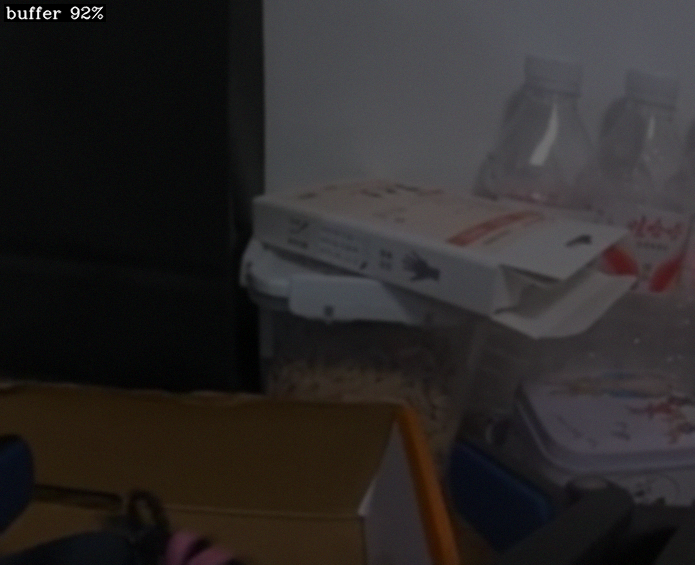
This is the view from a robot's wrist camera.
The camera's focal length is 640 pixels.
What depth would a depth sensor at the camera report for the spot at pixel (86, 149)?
24.5 centimeters
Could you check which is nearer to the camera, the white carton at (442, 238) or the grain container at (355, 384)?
the white carton
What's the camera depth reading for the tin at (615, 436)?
28.1 centimeters
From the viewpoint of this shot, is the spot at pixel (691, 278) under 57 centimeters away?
yes
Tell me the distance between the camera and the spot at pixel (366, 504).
29.9 centimeters
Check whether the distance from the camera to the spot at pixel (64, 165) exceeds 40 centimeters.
no
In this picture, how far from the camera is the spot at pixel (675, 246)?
32.8 centimeters
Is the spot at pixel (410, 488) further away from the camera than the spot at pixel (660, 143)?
no
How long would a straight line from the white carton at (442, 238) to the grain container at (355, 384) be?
8.7 centimeters
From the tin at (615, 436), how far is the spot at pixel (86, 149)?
27.0 centimeters
